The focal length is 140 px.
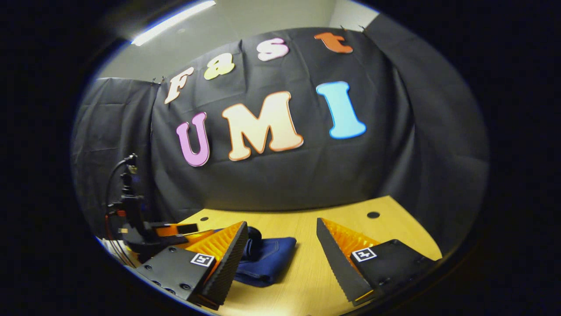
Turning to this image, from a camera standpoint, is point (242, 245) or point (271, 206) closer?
point (242, 245)

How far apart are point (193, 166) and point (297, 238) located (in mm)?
700

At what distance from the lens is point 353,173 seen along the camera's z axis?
545 millimetres

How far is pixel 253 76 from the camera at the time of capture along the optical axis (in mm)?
608

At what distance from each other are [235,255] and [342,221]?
20.05 inches

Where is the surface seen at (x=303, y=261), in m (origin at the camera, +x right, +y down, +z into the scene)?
(0.065, 0.336, 0.311)

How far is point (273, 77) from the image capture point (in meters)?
0.591

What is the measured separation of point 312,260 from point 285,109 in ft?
2.173

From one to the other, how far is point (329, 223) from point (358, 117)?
56.1 centimetres

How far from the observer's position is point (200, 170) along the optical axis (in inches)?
27.64

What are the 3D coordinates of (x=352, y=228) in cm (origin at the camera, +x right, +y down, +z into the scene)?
(25.8, 27.4, 40.4)

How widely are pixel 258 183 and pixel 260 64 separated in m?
0.736

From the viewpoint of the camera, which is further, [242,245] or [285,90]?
[285,90]

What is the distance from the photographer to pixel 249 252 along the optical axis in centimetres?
30.1

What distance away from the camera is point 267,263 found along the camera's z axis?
265 mm

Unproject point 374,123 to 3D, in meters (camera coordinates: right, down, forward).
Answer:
(0.410, -0.188, 0.499)

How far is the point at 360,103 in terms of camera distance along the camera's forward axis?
506mm

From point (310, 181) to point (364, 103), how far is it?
478mm

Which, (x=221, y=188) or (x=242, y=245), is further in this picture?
(x=221, y=188)

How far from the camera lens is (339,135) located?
21.27 inches

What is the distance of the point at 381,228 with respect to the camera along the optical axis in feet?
1.106
